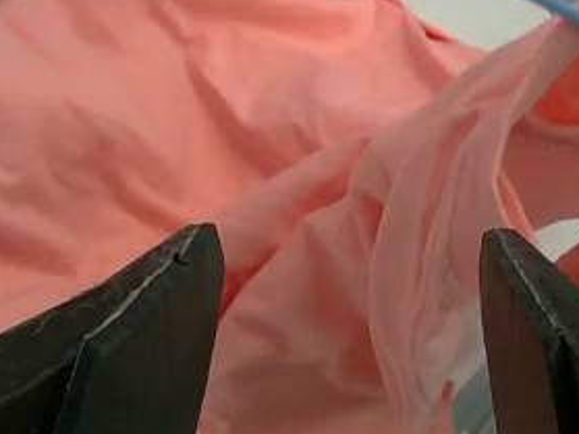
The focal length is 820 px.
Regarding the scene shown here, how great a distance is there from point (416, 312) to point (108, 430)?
0.477 ft

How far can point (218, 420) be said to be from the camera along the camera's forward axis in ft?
1.200

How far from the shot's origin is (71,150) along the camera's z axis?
34.7 centimetres

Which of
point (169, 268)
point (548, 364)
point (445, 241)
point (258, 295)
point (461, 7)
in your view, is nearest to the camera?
point (548, 364)

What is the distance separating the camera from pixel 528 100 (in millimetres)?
193

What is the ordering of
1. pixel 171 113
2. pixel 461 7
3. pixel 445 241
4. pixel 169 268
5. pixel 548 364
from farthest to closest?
pixel 461 7 → pixel 171 113 → pixel 445 241 → pixel 169 268 → pixel 548 364

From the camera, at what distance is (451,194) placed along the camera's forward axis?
8.15 inches

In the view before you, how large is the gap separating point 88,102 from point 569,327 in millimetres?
303

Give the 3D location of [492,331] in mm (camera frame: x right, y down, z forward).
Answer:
(33, 18, 129)

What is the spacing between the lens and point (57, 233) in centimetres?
34.2

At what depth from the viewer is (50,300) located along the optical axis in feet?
1.132

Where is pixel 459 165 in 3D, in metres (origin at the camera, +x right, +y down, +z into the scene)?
(0.044, -0.013, 0.204)

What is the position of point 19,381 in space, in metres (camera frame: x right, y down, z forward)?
(-0.026, 0.016, 0.083)

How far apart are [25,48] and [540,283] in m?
0.300

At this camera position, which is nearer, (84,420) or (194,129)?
(84,420)

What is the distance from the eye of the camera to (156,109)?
1.288ft

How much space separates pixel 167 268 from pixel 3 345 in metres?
0.031

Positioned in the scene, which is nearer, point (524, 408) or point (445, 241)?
point (524, 408)

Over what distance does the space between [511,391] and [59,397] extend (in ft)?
0.198

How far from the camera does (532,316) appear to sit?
0.098 metres

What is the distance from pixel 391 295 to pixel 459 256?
0.036 metres

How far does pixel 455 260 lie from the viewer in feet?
0.699

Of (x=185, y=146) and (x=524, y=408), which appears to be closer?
(x=524, y=408)
